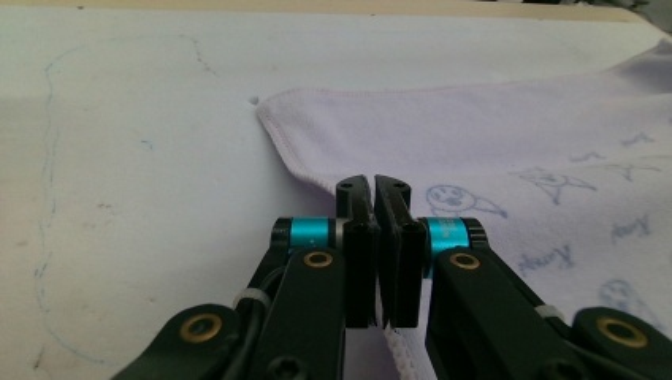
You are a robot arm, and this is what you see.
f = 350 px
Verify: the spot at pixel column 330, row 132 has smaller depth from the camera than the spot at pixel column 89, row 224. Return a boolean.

False

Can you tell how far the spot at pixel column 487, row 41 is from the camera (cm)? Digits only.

29.4

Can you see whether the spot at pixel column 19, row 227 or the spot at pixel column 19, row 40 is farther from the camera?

spot at pixel column 19, row 40

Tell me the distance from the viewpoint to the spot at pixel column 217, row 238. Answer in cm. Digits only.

13.5

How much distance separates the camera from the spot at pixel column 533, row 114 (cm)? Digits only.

23.3

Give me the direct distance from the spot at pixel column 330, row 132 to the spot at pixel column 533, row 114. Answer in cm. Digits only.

14.8

